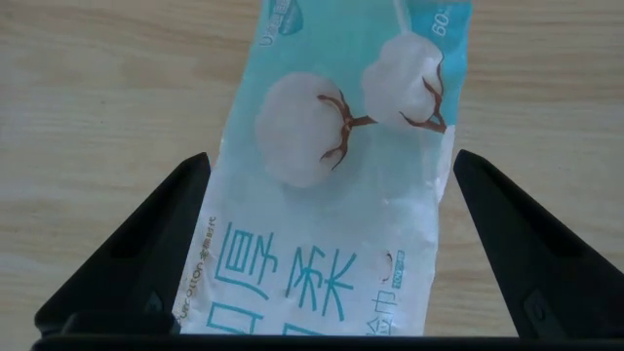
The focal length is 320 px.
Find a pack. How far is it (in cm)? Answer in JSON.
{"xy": [331, 214], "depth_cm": 14.4}
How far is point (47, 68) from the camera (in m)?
0.241
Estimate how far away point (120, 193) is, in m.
0.217
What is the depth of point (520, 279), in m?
0.090
